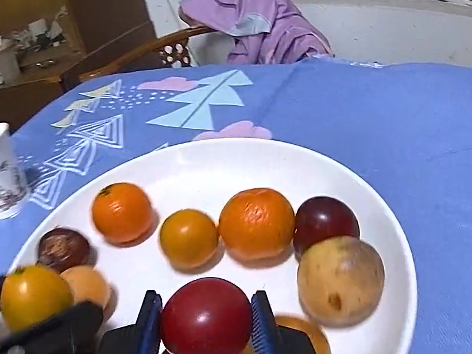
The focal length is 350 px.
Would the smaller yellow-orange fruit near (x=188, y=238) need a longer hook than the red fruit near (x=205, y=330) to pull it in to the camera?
yes
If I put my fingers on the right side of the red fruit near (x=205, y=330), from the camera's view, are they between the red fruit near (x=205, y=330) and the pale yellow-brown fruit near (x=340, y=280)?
yes
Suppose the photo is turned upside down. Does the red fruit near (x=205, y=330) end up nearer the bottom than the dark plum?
no
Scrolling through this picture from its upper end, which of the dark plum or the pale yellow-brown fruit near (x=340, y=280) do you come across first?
the dark plum
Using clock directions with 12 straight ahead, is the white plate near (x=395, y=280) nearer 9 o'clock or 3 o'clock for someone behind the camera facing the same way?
3 o'clock
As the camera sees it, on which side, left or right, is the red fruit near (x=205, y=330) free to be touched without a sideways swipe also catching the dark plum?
left
